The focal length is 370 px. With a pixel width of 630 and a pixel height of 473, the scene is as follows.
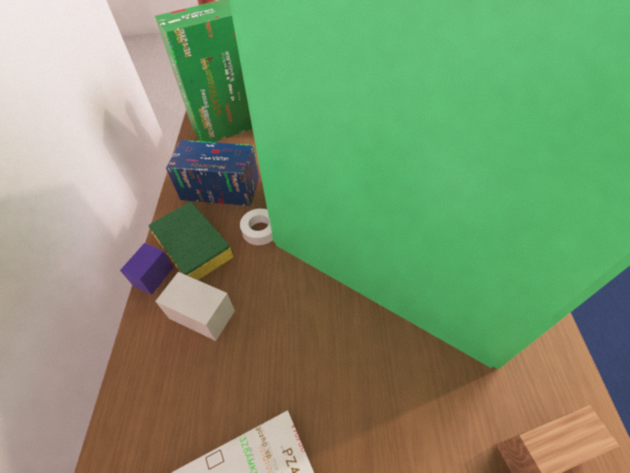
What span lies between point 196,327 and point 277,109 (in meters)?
0.288

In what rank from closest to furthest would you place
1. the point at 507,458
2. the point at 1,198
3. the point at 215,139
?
the point at 507,458 → the point at 1,198 → the point at 215,139

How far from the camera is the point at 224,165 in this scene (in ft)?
1.858

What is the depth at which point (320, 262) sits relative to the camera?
0.521 metres

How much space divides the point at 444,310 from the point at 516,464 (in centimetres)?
16.5

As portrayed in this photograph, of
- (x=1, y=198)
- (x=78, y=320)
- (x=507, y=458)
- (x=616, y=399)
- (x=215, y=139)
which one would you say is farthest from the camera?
(x=616, y=399)

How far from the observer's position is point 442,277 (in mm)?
385

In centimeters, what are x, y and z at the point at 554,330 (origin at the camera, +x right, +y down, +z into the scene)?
(31.2, 12.2, 48.0)

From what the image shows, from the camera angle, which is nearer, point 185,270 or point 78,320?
point 185,270

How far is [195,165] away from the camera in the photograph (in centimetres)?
56.7

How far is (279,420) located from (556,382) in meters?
0.331

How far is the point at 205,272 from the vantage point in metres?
0.530

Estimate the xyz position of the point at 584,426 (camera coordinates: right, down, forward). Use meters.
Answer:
(0.263, 0.185, 0.359)

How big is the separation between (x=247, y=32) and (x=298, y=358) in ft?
1.182

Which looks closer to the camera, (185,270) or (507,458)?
(507,458)

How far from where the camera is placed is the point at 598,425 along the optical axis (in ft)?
1.180

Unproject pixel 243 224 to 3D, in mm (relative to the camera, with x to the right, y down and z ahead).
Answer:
(-110, -19, 568)

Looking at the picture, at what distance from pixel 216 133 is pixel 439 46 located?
0.549 meters

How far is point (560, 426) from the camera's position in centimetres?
35.9

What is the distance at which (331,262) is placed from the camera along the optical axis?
0.503 meters

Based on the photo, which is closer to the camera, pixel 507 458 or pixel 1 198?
pixel 507 458

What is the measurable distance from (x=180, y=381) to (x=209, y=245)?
0.598 ft

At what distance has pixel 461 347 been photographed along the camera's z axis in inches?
18.05
